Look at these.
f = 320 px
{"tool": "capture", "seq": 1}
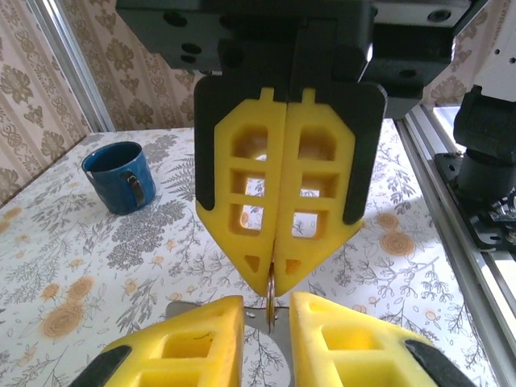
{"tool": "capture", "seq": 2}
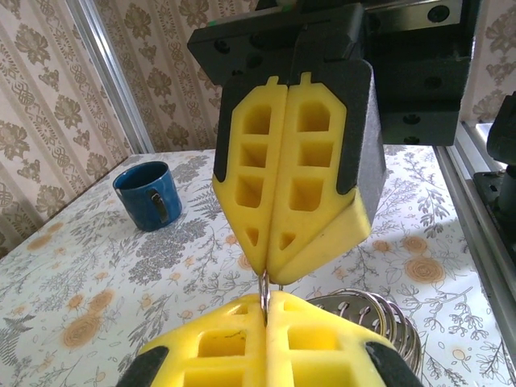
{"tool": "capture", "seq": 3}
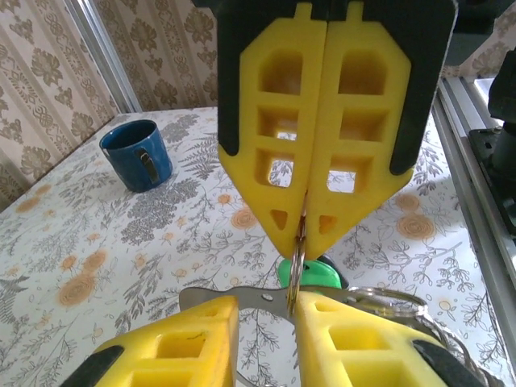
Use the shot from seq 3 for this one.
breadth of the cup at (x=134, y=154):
8.4 cm.
